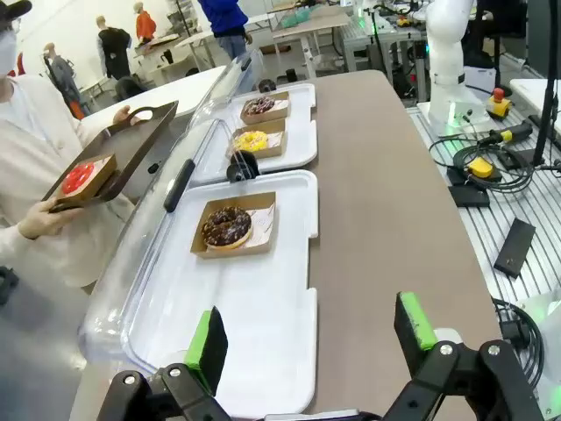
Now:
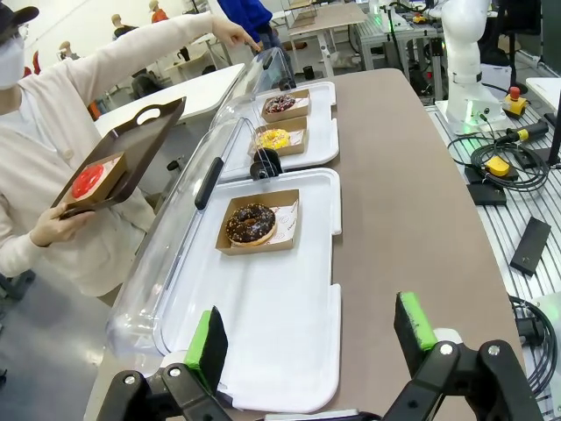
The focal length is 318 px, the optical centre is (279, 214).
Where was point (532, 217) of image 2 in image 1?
[516, 219]
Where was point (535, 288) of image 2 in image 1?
[519, 290]
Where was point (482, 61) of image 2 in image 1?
[466, 63]
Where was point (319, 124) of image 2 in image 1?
[298, 127]
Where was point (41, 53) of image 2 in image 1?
[25, 54]
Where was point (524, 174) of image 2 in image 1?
[508, 175]
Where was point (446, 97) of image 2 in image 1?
[429, 99]
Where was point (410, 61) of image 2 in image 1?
[394, 64]
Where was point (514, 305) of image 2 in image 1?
[498, 308]
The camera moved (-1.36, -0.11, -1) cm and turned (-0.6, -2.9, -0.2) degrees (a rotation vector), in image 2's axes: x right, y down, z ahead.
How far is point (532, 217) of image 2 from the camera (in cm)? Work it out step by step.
Same point in image 1: (516, 219)
Lens distortion: too large to triangulate
Depth ≈ 56.1 cm
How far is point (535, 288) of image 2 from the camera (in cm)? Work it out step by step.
Same point in image 1: (519, 290)
Lens distortion: too large to triangulate
Depth ≈ 46.4 cm
